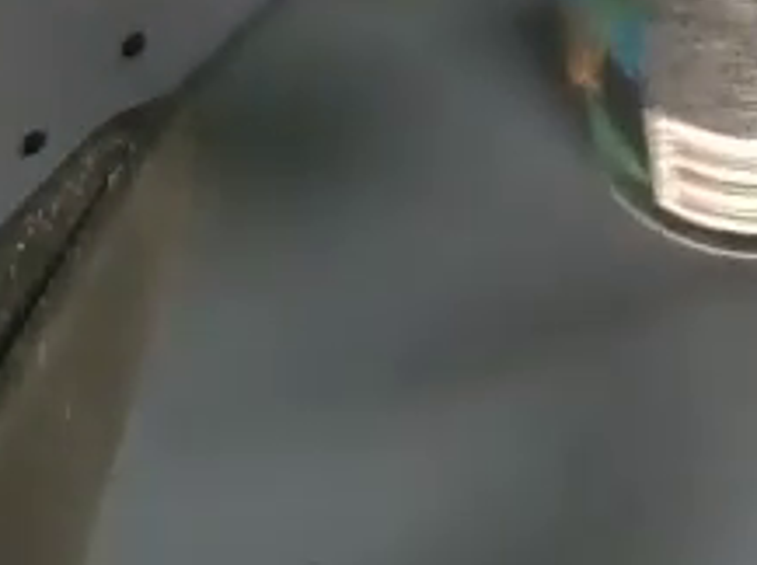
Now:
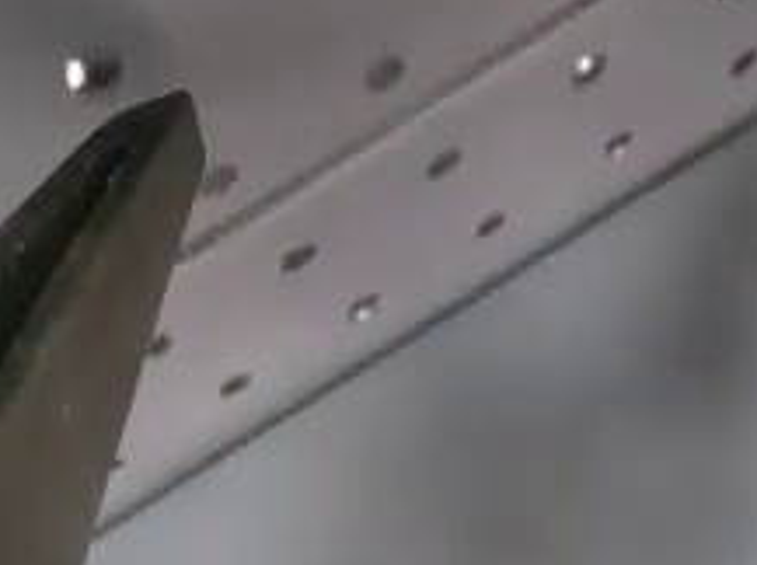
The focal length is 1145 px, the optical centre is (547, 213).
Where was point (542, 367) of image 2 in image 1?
hidden
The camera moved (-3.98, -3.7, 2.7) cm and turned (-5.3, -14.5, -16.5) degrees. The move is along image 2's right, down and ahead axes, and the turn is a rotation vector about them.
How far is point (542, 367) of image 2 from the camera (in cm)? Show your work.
Same point in image 1: hidden, so can't triangulate
Depth: about 19.3 cm
